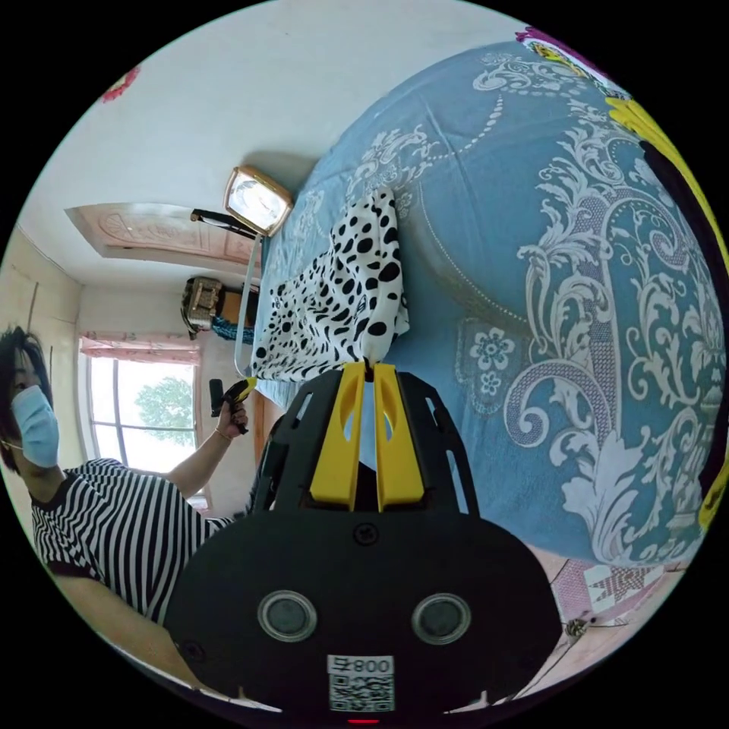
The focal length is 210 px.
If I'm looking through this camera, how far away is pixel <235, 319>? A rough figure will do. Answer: Around 256 centimetres.
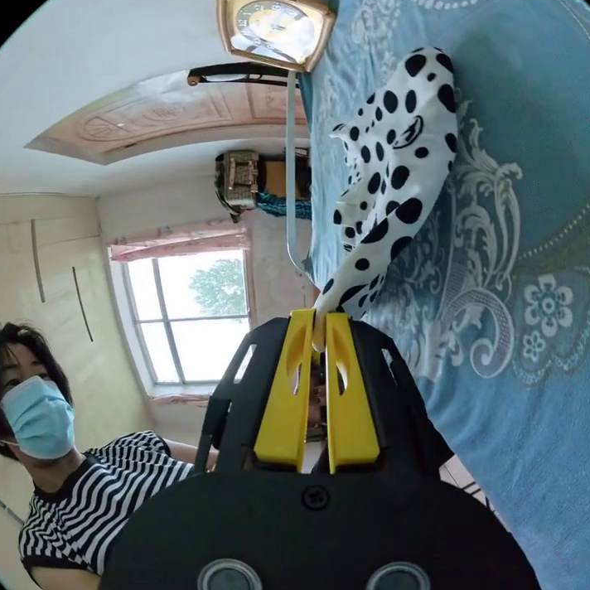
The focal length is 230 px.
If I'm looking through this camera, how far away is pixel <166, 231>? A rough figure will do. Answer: Around 328 centimetres.
